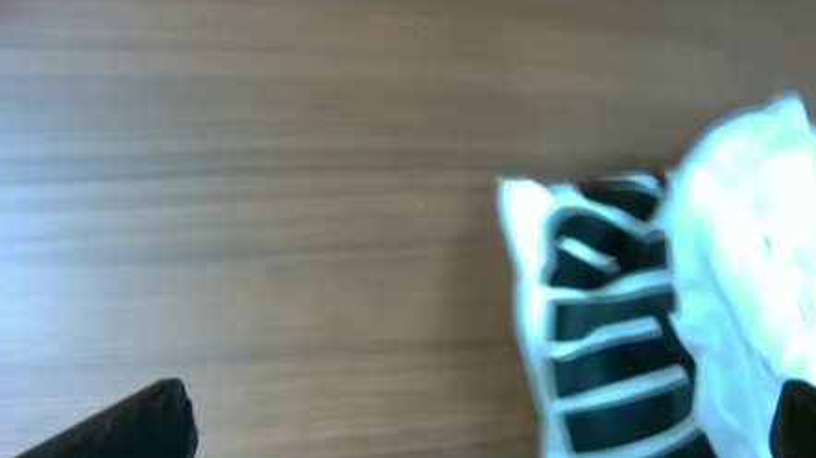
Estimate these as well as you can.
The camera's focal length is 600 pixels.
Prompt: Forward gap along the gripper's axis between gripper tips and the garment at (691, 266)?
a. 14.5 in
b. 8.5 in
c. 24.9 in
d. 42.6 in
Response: b. 8.5 in

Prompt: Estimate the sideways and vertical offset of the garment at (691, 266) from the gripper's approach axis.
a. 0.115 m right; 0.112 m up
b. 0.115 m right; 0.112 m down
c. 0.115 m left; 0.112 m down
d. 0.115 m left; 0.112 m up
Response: b. 0.115 m right; 0.112 m down

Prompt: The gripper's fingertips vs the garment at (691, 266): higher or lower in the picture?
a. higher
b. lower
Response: b. lower

